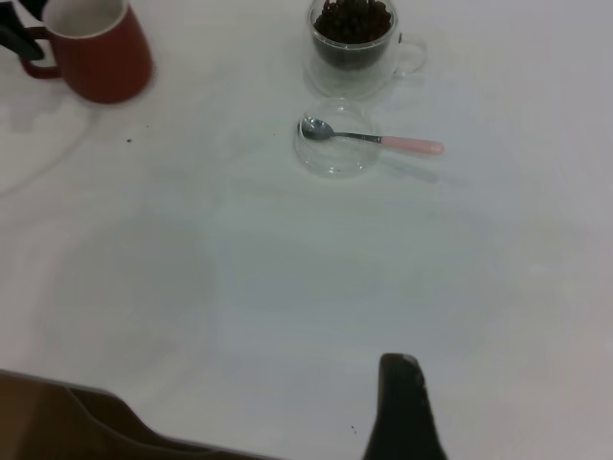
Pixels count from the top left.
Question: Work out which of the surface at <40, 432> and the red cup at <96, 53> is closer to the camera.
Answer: The nearer to the camera, of the surface at <40, 432> and the red cup at <96, 53>, is the red cup at <96, 53>.

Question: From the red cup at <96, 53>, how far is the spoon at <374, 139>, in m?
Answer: Measured point to point, the red cup at <96, 53> and the spoon at <374, 139> are 0.280 metres apart.

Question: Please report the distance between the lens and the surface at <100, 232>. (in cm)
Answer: The surface at <100, 232> has a depth from the camera of 55.6 centimetres.

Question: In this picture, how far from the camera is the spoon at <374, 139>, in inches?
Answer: From the lens, the spoon at <374, 139> is about 23.3 inches away.

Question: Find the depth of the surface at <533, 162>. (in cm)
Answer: The range from the camera to the surface at <533, 162> is 57.4 centimetres.

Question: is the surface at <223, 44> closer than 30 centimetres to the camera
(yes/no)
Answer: no

